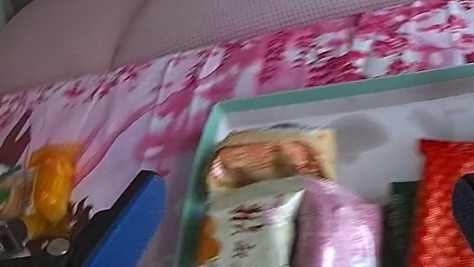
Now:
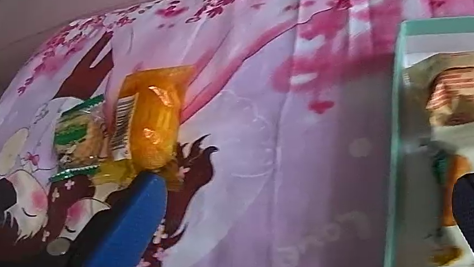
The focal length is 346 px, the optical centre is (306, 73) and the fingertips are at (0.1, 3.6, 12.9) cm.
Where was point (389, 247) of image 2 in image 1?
out of view
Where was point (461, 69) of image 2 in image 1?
[233, 147]
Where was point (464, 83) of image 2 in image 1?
[235, 157]
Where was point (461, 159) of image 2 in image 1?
[208, 218]
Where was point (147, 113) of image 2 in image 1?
[45, 179]
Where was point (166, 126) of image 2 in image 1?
[59, 189]
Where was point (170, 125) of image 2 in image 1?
[62, 188]
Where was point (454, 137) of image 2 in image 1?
[221, 200]
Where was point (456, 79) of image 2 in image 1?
[229, 155]
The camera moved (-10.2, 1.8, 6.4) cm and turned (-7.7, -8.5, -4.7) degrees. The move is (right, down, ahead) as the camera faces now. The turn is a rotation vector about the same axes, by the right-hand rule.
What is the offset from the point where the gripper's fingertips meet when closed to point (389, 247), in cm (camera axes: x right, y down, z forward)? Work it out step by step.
Same point in image 1: out of view, so can't triangulate
Depth ~ 13.9 cm
Right of the camera ~ 3.7 cm
Down from the camera ~ 7.9 cm
From the fingertips = (right, down, depth) - fingertips = (3.7, 7.9, 13.9) - (0.1, 3.6, 12.9) = (3.6, 4.3, 1.0) cm
Between the fingers? no
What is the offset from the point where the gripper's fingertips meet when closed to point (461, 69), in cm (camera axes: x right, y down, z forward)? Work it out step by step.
Same point in image 1: (233, 147)
Lens distortion: too large to triangulate
Depth ~ 17.5 cm
Right of the camera ~ 8.5 cm
Down from the camera ~ -0.2 cm
From the fingertips = (right, down, depth) - fingertips = (8.5, -0.2, 17.5) - (0.1, 3.6, 12.9) = (8.4, -3.8, 4.6) cm
Between the fingers? no
